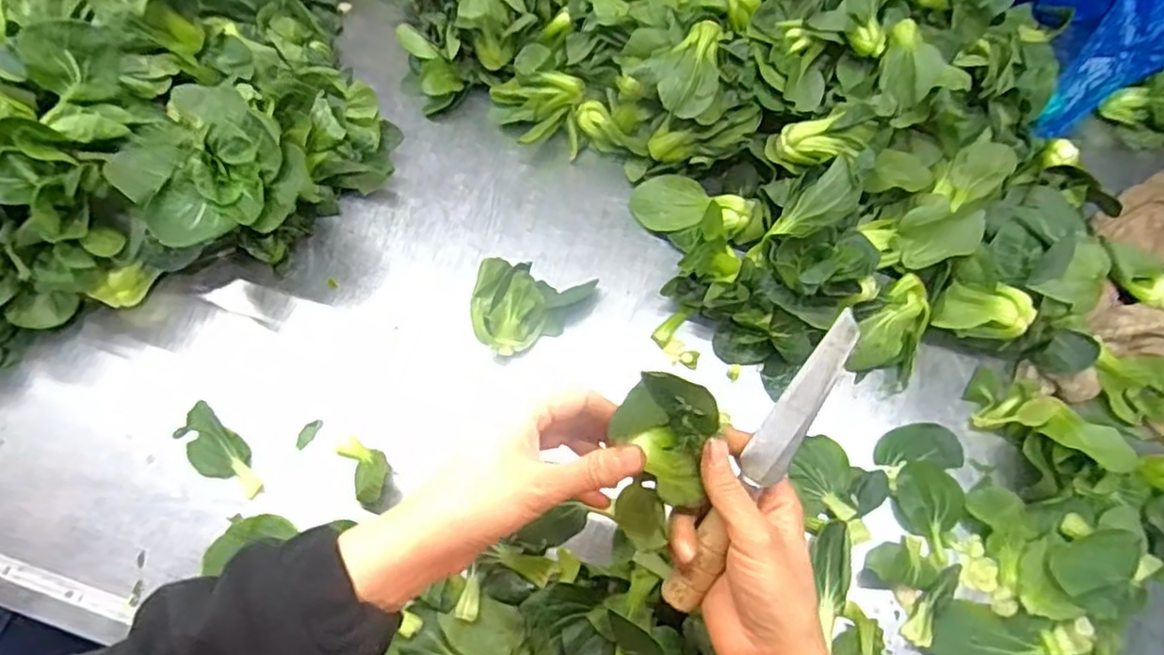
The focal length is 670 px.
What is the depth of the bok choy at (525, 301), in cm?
59.5
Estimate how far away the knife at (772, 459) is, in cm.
39.9
